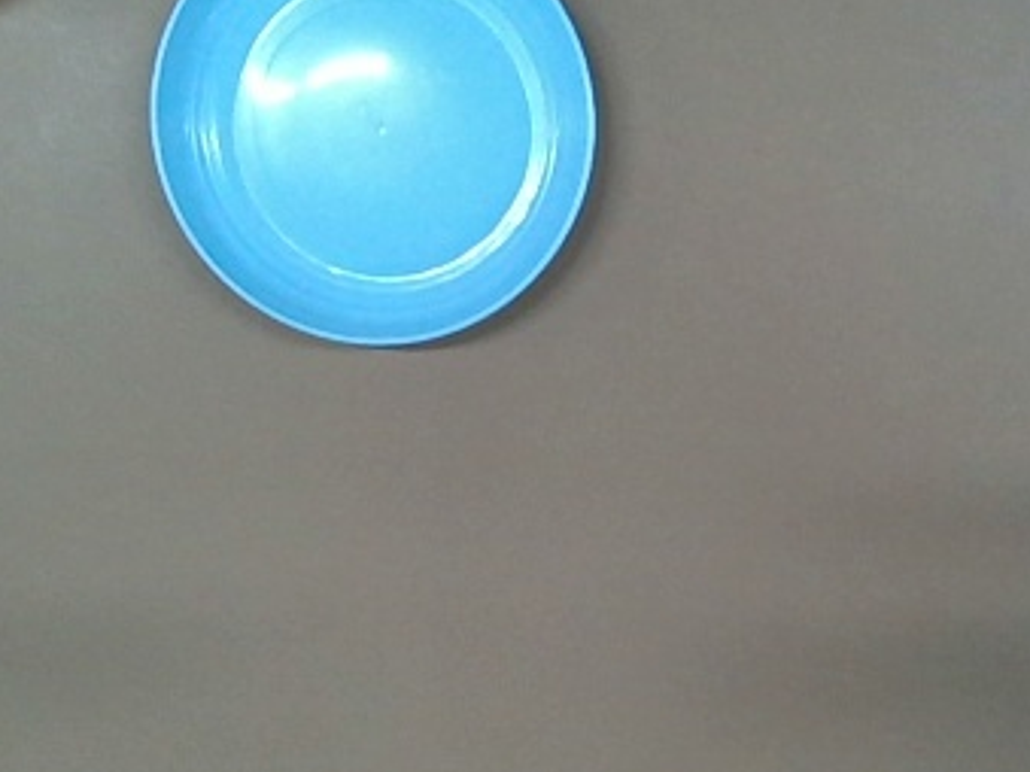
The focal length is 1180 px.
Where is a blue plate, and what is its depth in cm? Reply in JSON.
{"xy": [372, 80], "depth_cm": 53.9}
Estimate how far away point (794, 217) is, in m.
0.561
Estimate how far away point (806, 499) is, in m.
0.585
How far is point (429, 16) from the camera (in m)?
0.535
